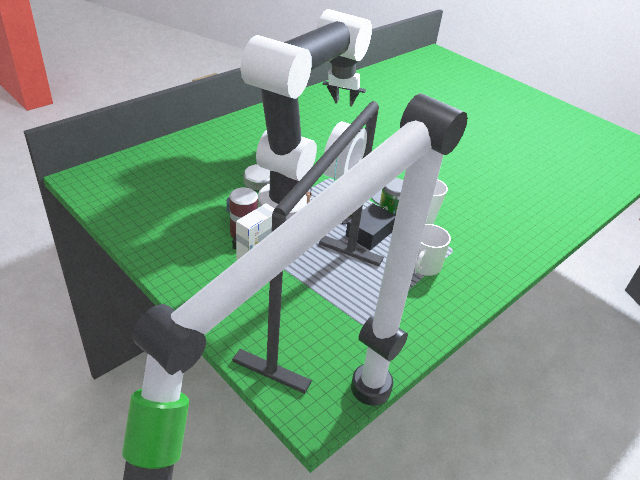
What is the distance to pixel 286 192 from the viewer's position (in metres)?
1.486

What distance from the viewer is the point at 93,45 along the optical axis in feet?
13.984

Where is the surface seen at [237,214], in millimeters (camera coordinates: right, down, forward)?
(-193, -60, 1383)

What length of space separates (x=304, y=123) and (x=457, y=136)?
46.67 inches

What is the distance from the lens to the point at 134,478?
2.308 ft

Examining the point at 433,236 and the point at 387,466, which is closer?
the point at 433,236

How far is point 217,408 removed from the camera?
209.7 centimetres

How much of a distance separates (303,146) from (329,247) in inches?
9.94

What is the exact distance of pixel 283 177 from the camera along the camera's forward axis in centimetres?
145.6

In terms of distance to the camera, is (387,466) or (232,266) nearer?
(232,266)

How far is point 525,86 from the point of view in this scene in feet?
7.402

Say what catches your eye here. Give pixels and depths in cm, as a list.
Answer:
- can (256, 177): 159.3 cm

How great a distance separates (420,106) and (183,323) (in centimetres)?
39.7

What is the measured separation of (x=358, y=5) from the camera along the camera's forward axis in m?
3.828

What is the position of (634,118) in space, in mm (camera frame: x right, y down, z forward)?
(1831, -707, 3435)

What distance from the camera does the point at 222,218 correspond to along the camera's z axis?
1.505 metres

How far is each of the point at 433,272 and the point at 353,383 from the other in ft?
1.315

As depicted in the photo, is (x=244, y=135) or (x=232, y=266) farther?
(x=244, y=135)
